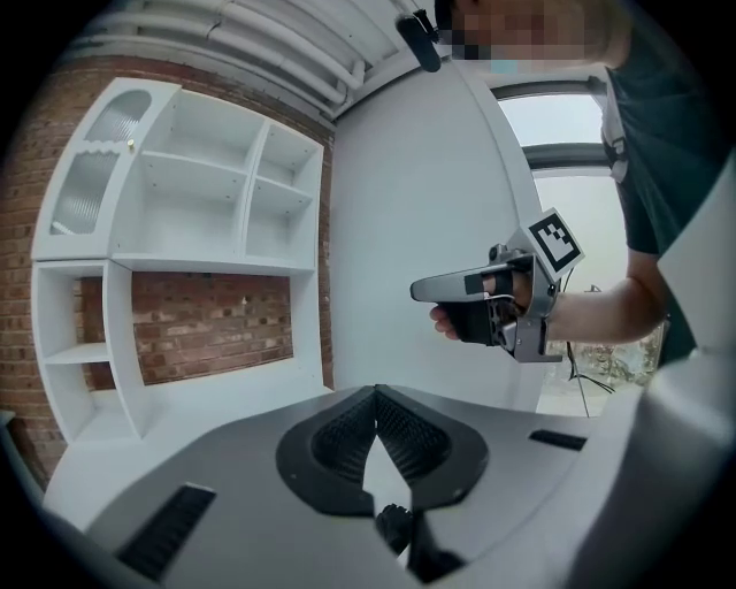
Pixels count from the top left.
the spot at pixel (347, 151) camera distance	1050 mm
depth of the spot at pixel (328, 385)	1125 mm
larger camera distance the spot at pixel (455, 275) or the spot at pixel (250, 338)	the spot at pixel (250, 338)
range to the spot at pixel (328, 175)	1120 mm
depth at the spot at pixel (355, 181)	1003 mm
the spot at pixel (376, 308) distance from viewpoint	925 mm
